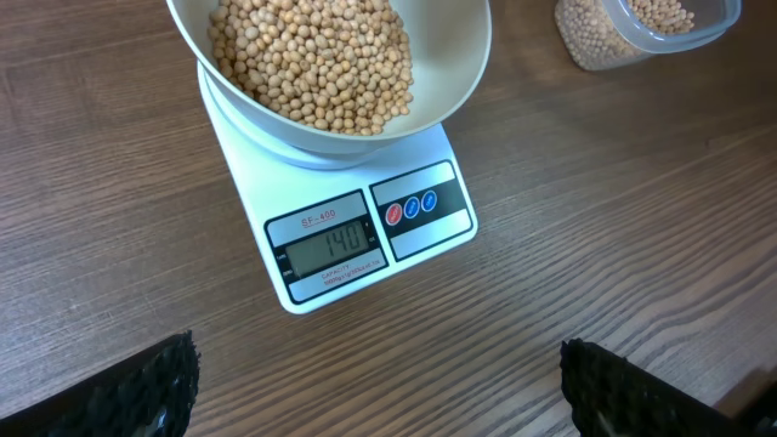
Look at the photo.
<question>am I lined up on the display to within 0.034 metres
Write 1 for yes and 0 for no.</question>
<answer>0</answer>
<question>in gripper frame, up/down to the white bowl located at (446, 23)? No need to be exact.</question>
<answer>Up by 0.07 metres</answer>
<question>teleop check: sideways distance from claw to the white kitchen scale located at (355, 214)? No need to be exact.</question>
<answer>Left by 0.02 metres</answer>
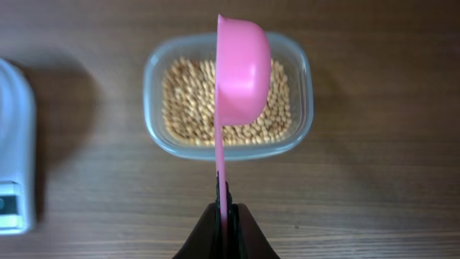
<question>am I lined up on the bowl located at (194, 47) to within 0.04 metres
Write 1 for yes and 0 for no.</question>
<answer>0</answer>
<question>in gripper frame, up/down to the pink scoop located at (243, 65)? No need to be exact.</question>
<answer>Up by 0.05 metres</answer>
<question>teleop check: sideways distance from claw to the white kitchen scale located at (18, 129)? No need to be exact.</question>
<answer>Left by 0.25 metres</answer>
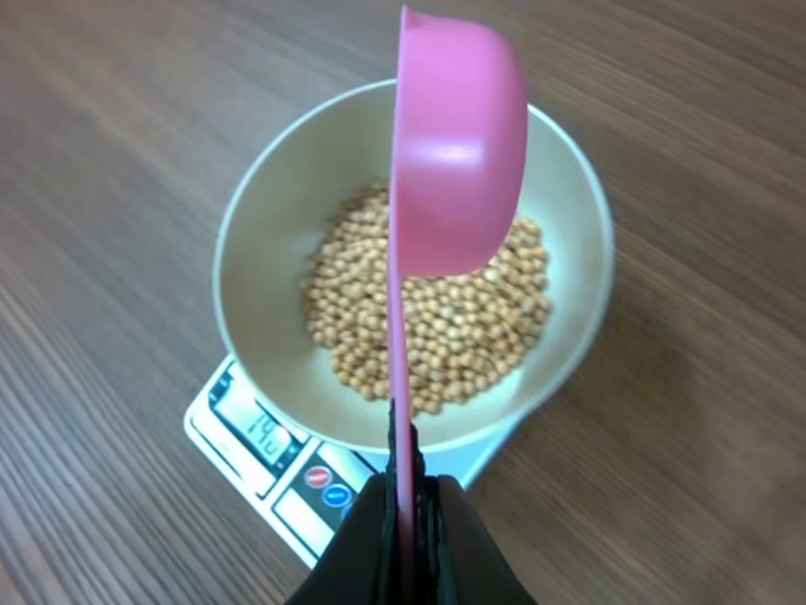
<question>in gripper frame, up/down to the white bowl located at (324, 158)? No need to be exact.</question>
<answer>Up by 0.02 metres</answer>
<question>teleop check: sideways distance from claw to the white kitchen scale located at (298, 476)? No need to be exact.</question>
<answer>Left by 0.06 metres</answer>
